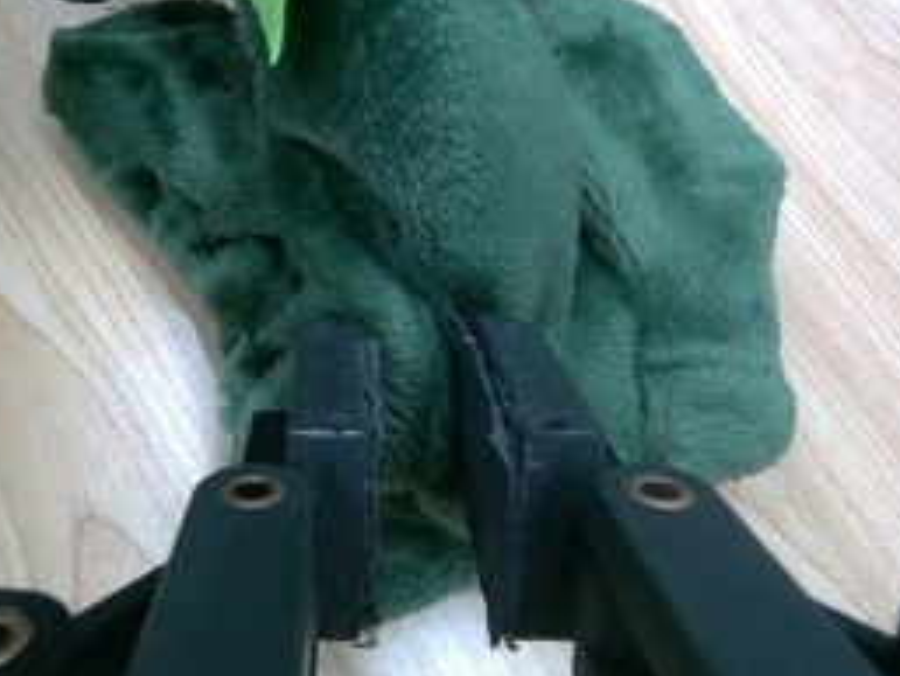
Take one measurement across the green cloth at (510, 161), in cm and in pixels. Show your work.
True span ≈ 10.7 cm
Opposite edges: (218, 328), (696, 56)
Span in the image = √((696 − 218)² + (328 − 56)²) = 550 px
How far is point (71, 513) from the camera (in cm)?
14.5
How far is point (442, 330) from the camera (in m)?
0.102
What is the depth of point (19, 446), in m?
0.150
